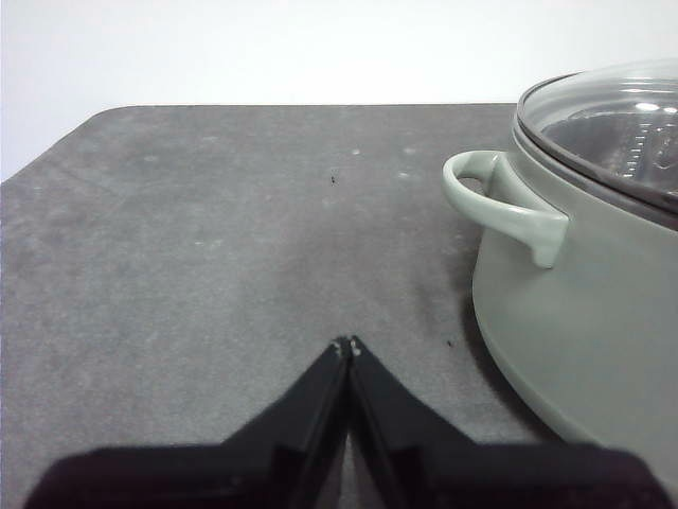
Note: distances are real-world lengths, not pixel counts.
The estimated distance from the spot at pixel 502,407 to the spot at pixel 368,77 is 0.603 m.
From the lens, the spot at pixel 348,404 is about 0.115 m away.
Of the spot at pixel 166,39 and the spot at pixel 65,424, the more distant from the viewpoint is the spot at pixel 166,39.
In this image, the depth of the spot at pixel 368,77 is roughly 0.745 m.
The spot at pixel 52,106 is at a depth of 0.744 m.
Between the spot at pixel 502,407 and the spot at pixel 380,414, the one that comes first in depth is the spot at pixel 380,414.
